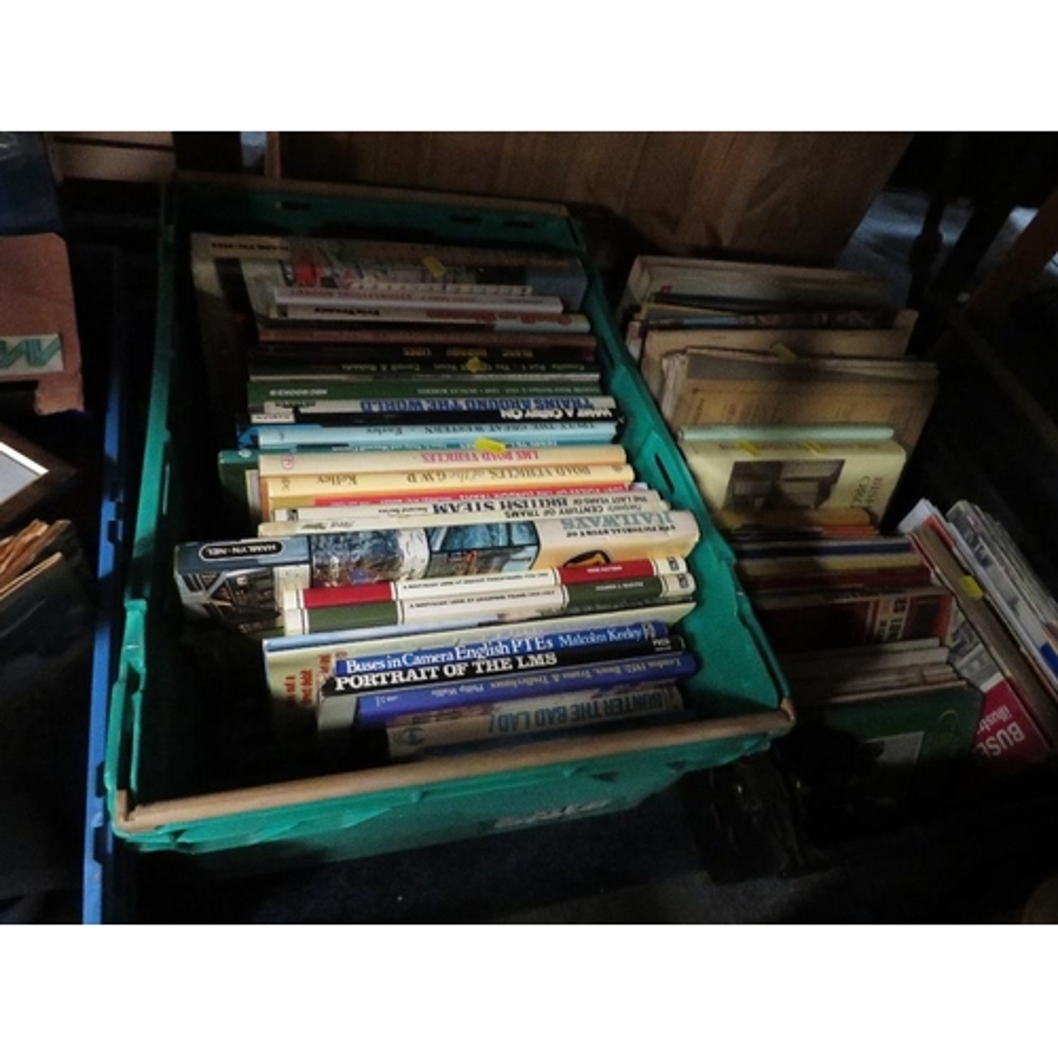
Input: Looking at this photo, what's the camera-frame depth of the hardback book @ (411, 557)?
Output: Approximately 721 mm.
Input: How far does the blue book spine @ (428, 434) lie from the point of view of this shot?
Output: Approximately 778 mm.
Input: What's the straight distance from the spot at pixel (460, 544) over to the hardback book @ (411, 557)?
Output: Approximately 32 mm.
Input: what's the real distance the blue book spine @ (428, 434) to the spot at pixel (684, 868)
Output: Approximately 418 mm.
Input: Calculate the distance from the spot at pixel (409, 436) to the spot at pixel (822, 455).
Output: Approximately 322 mm.
